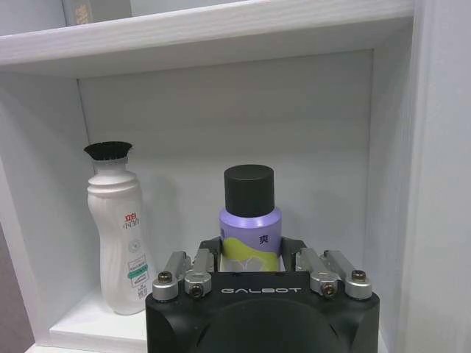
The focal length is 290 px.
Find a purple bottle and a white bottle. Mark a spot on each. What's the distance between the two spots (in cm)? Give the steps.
Purple bottle: at (250, 220), depth ≈ 18.2 cm
White bottle: at (118, 246), depth ≈ 23.2 cm
Difference across the image ≈ 10.8 cm
Depth difference = 23.2 - 18.2 = 5.0 cm
Straight-line distance = sqrt(difference across the image^2 + depth difference^2) = sqrt(10.8^2 + 5.0^2) = 11.9 cm
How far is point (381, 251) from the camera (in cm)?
20.6
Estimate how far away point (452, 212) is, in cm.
12.4
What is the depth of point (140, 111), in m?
0.269
